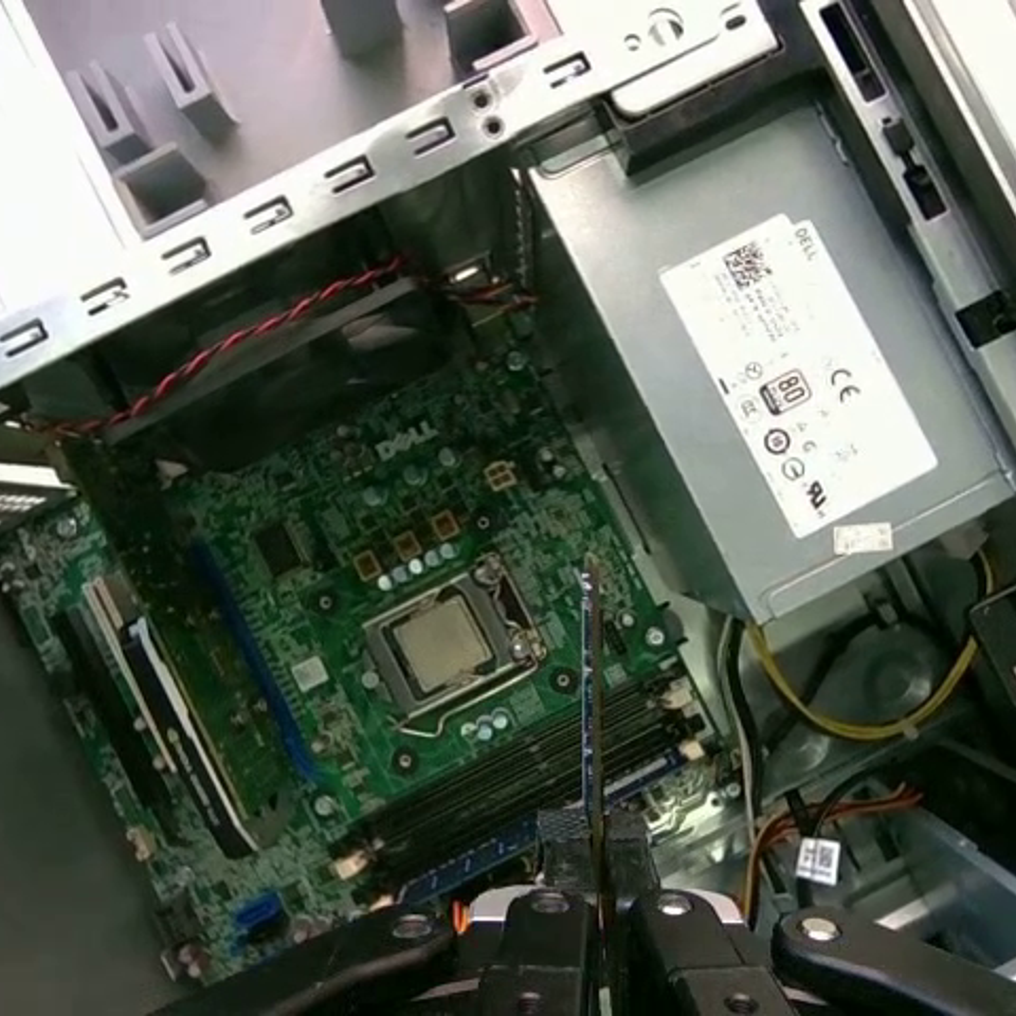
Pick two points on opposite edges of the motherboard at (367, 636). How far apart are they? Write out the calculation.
True size ≈ 24.6 cm
Edges: (78, 733), (629, 550)
Apparent size = √((629 - 78)² + (733 - 550)²) = 581 px
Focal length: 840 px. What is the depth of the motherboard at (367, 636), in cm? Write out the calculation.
Distance = focal length × true size / apparent size = 840 × 24.6 / 581 = 35.6 cm
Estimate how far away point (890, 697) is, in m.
0.366
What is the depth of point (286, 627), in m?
0.357
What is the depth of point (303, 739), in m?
0.353
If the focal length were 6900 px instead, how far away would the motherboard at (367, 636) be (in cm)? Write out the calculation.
Distance = focal length × true size / apparent size = 6900 × 24.6 / 581 = 292.2 cm
